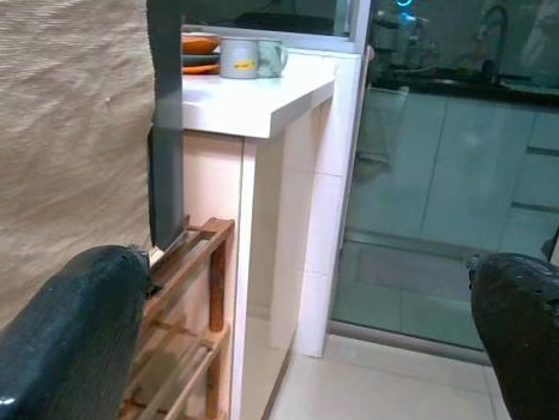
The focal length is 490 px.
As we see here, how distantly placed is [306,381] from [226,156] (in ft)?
2.451

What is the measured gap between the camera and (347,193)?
116.9cm

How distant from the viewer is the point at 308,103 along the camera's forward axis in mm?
869

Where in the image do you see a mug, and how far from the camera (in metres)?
(248, 57), 0.936 metres

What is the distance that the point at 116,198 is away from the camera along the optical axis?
418 mm

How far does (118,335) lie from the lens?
0.266ft

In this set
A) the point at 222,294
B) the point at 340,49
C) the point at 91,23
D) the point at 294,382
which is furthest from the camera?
the point at 294,382

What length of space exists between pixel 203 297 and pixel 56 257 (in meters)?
0.393

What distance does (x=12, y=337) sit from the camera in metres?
0.064

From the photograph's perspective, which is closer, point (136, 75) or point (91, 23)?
point (91, 23)

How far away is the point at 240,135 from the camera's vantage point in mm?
652

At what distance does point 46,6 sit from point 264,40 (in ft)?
2.286

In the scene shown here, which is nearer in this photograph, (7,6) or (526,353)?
(526,353)

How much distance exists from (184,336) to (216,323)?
6.7 centimetres

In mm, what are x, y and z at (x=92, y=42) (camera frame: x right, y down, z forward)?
(-135, -122, 351)

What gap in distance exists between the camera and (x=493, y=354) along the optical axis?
9.1 centimetres

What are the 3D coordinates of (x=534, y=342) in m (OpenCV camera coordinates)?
(0.041, 0.021, 0.078)

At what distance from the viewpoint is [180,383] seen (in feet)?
2.256
